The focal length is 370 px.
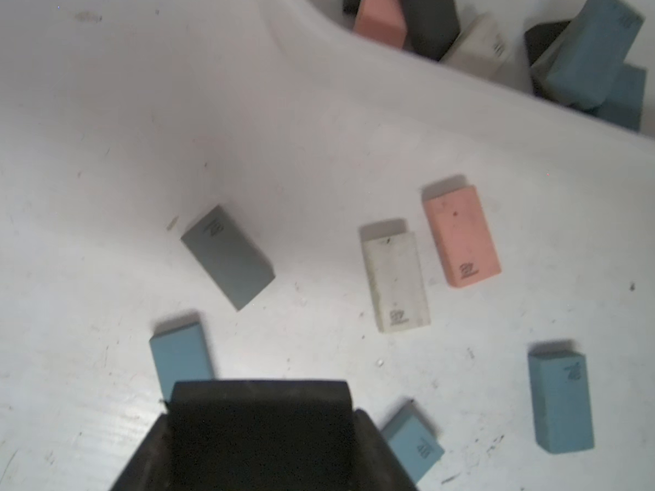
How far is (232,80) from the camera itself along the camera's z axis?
179 millimetres

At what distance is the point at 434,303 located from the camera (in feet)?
0.691

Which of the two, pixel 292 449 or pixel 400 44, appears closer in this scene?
pixel 292 449

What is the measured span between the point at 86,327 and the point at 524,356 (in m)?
0.228

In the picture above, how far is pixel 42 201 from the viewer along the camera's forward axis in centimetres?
15.8

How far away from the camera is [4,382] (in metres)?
0.158

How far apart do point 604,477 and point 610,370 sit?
53 mm

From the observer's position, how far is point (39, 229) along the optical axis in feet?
0.521

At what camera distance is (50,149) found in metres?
0.158

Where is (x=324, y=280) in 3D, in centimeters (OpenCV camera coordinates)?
(-0.4, 1.6, 19.5)

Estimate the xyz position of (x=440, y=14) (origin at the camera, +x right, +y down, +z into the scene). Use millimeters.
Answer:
(51, -101, 177)

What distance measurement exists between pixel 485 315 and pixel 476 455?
68 millimetres

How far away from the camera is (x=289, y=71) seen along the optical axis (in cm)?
18.7

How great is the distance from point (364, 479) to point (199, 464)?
0.037 meters

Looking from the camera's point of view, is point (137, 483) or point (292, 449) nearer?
point (137, 483)

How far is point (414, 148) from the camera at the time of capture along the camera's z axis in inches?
8.05

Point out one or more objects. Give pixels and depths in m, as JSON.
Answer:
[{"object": "black eraser", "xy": [261, 434], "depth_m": 0.085}, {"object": "loose erasers", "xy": [398, 277], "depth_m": 0.194}]

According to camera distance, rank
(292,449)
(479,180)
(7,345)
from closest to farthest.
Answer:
1. (292,449)
2. (7,345)
3. (479,180)
